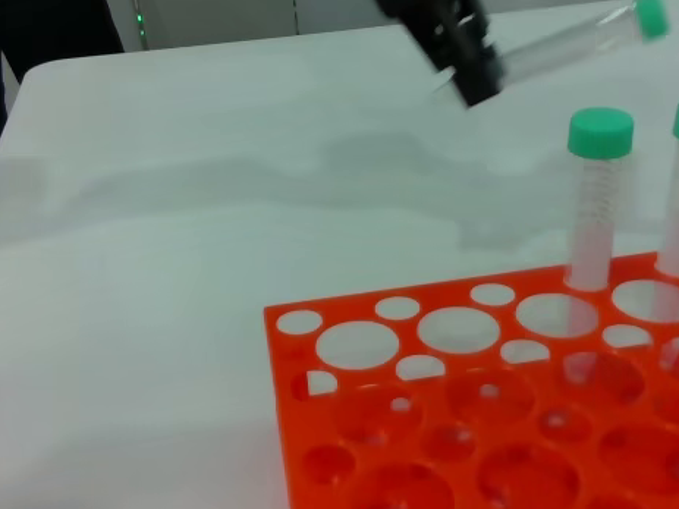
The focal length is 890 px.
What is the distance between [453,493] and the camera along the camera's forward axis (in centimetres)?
25.3

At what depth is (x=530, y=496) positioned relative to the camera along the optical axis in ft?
0.86

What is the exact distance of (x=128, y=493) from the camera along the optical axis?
34.5cm

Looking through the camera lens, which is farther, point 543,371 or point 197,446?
point 197,446

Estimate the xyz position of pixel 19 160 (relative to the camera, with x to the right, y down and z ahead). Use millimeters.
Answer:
(-211, -62, 599)

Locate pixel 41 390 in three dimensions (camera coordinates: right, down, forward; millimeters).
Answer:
(-131, 60, 398)

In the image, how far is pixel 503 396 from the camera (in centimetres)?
29.1

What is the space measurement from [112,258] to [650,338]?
0.969 feet

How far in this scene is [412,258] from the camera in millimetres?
478

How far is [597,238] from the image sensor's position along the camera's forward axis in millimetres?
305

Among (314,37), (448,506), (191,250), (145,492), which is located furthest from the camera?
(314,37)

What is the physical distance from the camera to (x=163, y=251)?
493 millimetres

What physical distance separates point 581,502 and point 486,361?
0.06 m

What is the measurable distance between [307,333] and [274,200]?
239 millimetres

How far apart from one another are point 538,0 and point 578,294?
1.37 metres

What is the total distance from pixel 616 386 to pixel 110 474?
0.643 feet

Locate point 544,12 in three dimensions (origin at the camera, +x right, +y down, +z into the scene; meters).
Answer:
(0.194, -0.228, 0.833)

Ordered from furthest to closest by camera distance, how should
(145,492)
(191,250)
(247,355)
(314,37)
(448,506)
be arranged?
(314,37)
(191,250)
(247,355)
(145,492)
(448,506)

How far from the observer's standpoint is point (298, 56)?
0.75 meters

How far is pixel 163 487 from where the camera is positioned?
13.66 inches

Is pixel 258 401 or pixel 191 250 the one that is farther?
pixel 191 250

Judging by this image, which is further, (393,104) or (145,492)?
(393,104)

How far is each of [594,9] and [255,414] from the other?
61.2 centimetres
